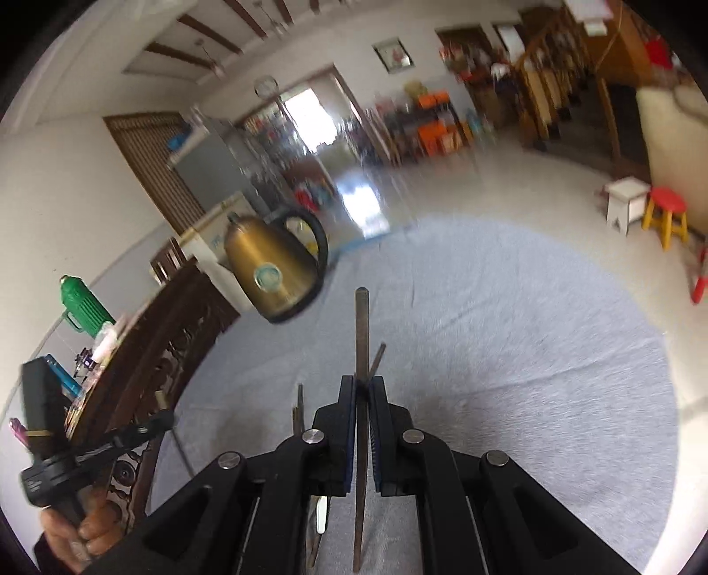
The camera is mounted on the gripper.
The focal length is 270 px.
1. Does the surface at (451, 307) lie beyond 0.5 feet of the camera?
Yes.
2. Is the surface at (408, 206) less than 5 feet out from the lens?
No.
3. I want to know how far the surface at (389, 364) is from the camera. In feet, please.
1.1 feet.
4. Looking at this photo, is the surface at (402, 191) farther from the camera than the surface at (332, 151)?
No.
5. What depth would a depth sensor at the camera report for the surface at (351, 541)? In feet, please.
0.6 feet.
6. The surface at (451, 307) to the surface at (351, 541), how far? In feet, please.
1.0 feet.
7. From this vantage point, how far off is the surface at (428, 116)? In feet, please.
10.1 feet.
